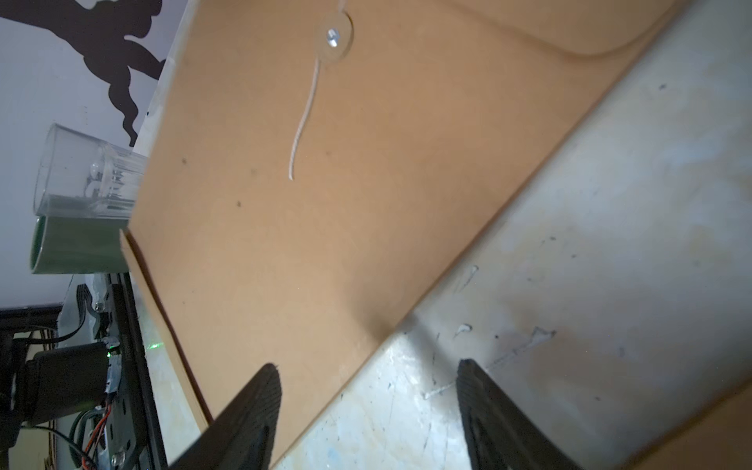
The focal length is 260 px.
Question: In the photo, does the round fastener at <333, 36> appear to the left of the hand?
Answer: yes

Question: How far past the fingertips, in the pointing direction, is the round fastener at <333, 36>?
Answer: About 13.1 centimetres, forward only.

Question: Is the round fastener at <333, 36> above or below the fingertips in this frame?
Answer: The round fastener at <333, 36> appears above the fingertips in the frame.

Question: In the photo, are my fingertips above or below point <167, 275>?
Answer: In the photo, the fingertips are below point <167, 275>.

